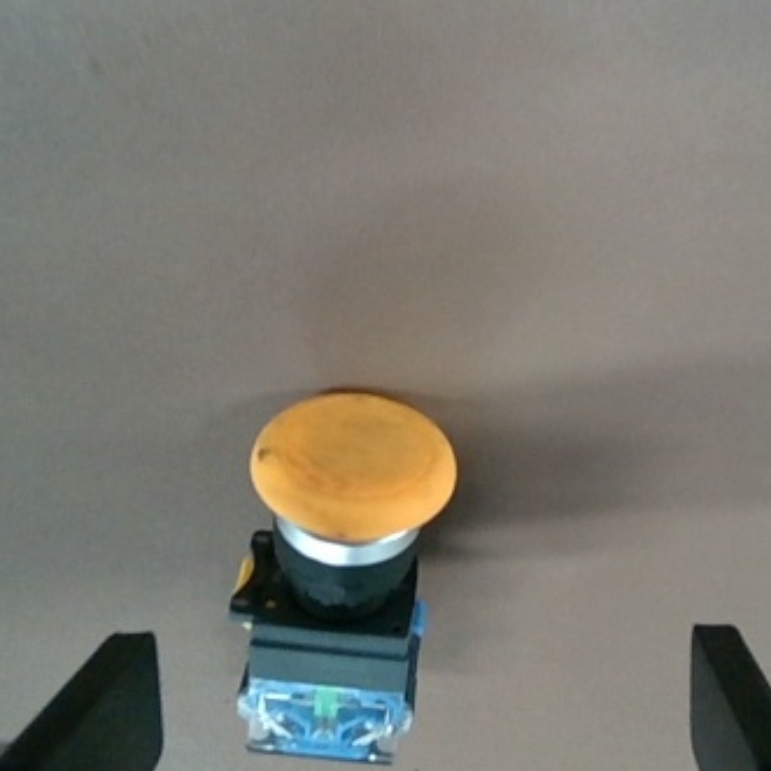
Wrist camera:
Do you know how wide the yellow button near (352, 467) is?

3.8 cm

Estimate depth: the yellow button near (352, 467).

16.9 cm

